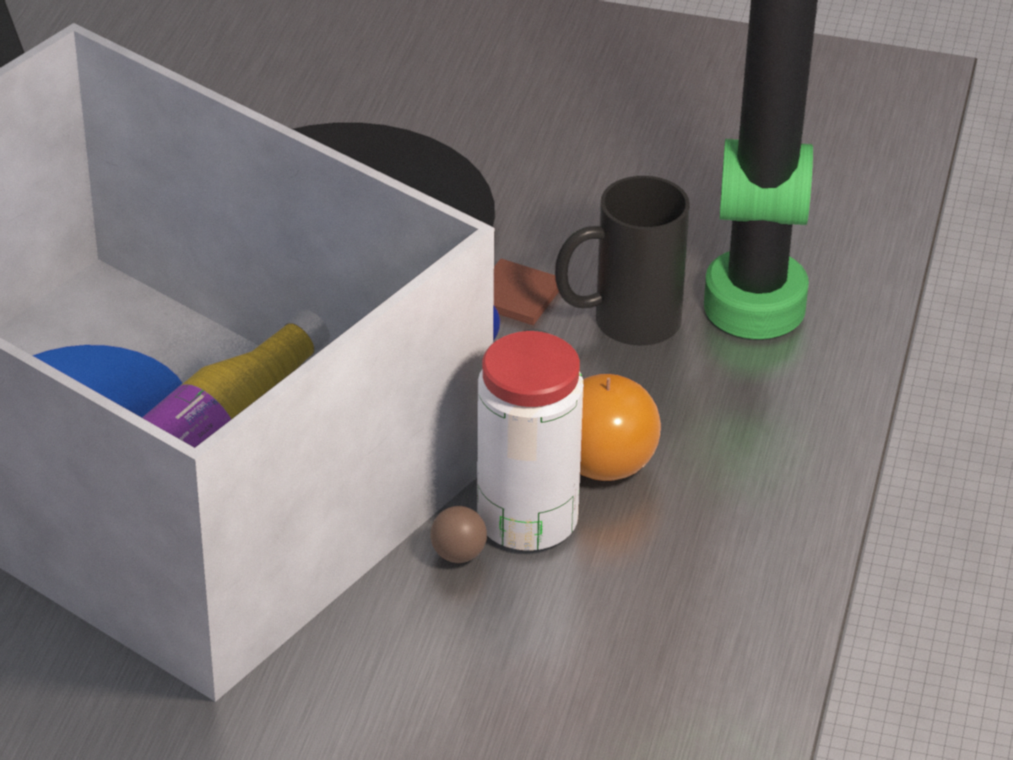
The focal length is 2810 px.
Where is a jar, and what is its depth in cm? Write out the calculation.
Position in the image: (529, 440)
Opposite edges: (529, 549), (530, 331)
Size in the image = sqrt((530 - 529)**2 + (549 - 331)**2) = 218 px
Physical size ~ 16.0 cm
Distance from the camera = focal length * physical size / size in the image = 2810 * 16.0 / 218 = 206.2 cm
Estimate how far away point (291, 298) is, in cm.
209.8
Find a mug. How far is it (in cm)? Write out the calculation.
Position in the image: (635, 260)
Opposite edges: (615, 339), (626, 177)
Size in the image = sqrt((626 - 615)**2 + (339 - 177)**2) = 162 px
Physical size ~ 12.6 cm
Distance from the camera = focal length * physical size / size in the image = 2810 * 12.6 / 162 = 218.6 cm
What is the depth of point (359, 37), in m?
2.483
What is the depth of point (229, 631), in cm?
185.8
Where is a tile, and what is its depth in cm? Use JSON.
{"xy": [522, 291], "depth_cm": 220.4}
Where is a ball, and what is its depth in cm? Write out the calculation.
Position in the image: (458, 534)
Opposite edges: (446, 509), (471, 559)
Size in the image = sqrt((471 - 446)**2 + (559 - 509)**2) = 56 px
Physical size ~ 3.9 cm
Distance from the camera = focal length * physical size / size in the image = 2810 * 3.9 / 56 = 195.7 cm
